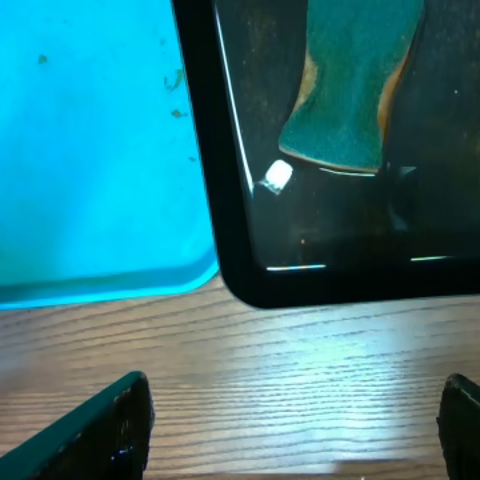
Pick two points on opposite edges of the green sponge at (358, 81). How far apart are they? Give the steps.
Actual size ~ 4.8 cm
Edges: (304, 70), (394, 89)
Apparent size = sqrt((394 - 304)**2 + (89 - 70)**2) = 92 px
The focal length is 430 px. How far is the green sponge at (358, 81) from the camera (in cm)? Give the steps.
Depth = focal length * actual size / apparent size = 430 * 4.8 / 92 = 22.4 cm
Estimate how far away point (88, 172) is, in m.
0.282
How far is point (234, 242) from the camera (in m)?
0.256
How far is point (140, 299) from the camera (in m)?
0.299
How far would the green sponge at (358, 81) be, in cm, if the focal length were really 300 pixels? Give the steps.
Depth = focal length * actual size / apparent size = 300 * 4.8 / 92 = 15.7 cm
